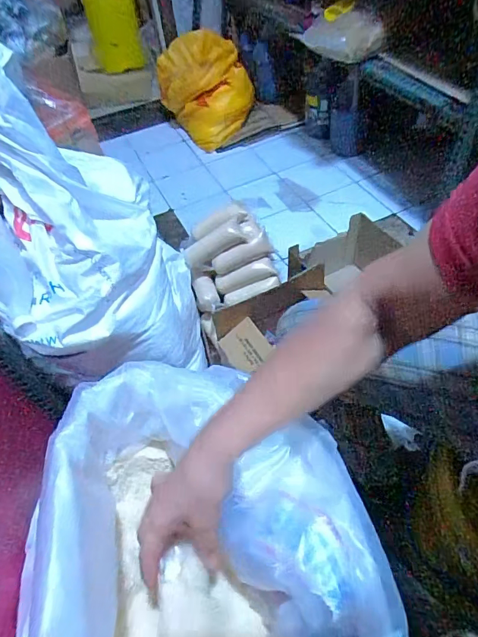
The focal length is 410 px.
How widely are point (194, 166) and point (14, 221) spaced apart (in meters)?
1.036

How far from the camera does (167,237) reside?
4.567 feet

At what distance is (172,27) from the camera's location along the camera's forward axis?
182.4cm

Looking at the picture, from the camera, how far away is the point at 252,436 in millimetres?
386

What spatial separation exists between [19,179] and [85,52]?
75.92 inches

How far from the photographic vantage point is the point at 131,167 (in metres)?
1.488

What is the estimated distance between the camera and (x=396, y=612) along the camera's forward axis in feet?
1.023

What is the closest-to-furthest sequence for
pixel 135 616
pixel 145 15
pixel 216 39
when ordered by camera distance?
pixel 135 616
pixel 216 39
pixel 145 15

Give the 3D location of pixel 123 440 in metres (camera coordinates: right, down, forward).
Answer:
(-0.143, 0.152, 0.515)

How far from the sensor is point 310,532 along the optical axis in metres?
0.355

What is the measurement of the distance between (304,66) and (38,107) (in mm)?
838

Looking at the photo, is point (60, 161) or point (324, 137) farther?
point (324, 137)

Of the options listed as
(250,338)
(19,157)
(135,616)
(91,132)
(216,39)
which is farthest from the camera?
(216,39)

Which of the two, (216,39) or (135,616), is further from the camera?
(216,39)

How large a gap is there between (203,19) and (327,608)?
1.907m

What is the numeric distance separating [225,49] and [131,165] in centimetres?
60.7

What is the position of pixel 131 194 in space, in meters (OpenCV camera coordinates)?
(-0.290, -0.335, 1.114)

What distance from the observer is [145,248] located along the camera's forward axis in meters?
0.689

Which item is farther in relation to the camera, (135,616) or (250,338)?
(250,338)

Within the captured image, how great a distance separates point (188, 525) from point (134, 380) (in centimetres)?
17.2

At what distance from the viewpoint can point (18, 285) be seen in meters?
0.633

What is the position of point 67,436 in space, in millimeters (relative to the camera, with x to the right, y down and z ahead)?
(-171, 118, 414)

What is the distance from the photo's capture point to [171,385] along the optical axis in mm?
474
